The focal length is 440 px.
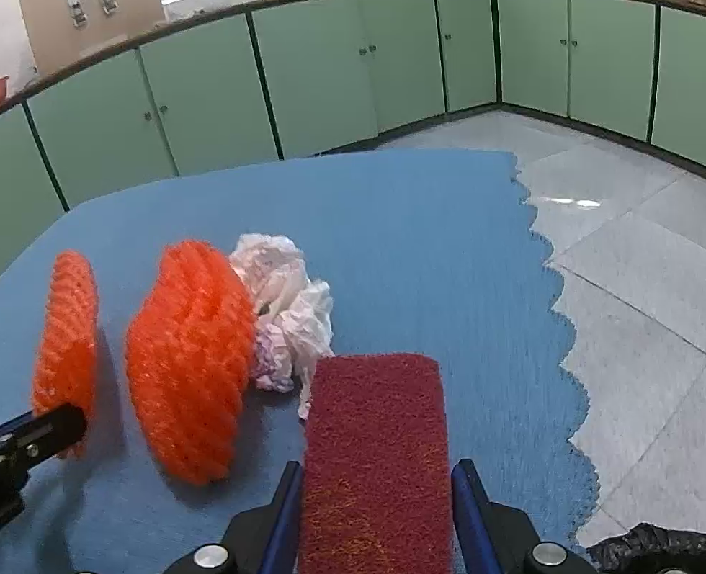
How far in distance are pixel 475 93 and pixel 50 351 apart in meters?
2.401

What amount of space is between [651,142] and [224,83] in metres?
1.799

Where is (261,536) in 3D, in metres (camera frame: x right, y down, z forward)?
(-0.020, 0.050, 0.079)

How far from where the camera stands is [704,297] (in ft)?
2.833

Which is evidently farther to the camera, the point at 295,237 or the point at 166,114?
the point at 166,114

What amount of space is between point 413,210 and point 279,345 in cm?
15.5

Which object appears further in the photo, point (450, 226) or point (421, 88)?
point (421, 88)

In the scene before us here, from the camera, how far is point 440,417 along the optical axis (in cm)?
11.8

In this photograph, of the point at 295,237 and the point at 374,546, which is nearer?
the point at 374,546

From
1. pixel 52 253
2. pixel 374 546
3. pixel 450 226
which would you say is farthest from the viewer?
pixel 52 253

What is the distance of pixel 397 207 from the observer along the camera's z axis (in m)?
0.306

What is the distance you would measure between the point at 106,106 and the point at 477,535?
1.633 meters

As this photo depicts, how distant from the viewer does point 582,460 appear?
13.1 cm

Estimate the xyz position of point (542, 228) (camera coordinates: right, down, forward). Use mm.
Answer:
(544, -183, 1198)

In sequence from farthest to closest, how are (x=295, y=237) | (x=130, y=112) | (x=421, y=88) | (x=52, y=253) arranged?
(x=421, y=88) → (x=130, y=112) → (x=52, y=253) → (x=295, y=237)

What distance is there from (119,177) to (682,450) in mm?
1771

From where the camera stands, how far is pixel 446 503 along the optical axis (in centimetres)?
9.8

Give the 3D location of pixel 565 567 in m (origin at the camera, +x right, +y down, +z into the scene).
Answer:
(0.038, 0.049, 0.061)

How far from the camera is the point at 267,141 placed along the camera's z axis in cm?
168.4

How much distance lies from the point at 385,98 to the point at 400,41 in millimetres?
286

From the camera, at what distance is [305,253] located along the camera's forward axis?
27.7 centimetres

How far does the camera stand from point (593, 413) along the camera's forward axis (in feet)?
2.241

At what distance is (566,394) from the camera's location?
6.05 inches
